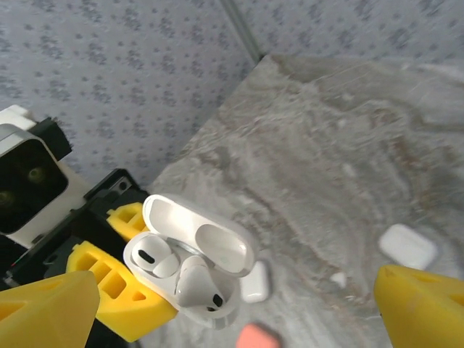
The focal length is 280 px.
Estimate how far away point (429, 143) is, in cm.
42.4
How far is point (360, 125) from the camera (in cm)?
50.9
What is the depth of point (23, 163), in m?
0.137
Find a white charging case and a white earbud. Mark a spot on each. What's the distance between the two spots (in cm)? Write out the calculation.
White charging case: at (192, 230), depth: about 12.6 cm
White earbud: at (197, 289), depth: about 11.6 cm
Difference in the image plane: about 2.3 cm
Depth difference = 12.6 - 11.6 = 1.0 cm
Distance = sqrt(difference in the image plane^2 + depth difference^2) = sqrt(2.3^2 + 1.0^2) = 2.5 cm
